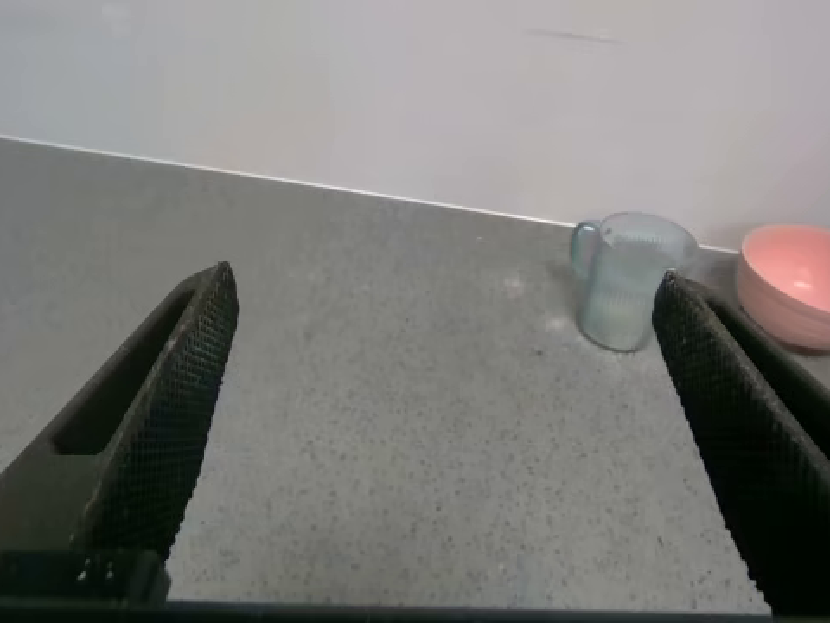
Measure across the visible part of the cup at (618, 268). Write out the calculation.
True size: about 12.3 cm
Edge pixels: (584, 332), (648, 215)
Size in pixels = sqrt((648 - 584)^2 + (332 - 215)^2) = 133 px
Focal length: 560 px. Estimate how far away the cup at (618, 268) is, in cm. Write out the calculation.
Distance from the camera = focal length * true size / size in pixels = 560 * 12.3 / 133 = 51.8 cm
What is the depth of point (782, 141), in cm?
58.1
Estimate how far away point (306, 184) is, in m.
0.765
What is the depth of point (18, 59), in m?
0.768
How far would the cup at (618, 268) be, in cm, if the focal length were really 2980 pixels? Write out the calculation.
Distance from the camera = focal length * true size / size in pixels = 2980 * 12.3 / 133 = 275.6 cm
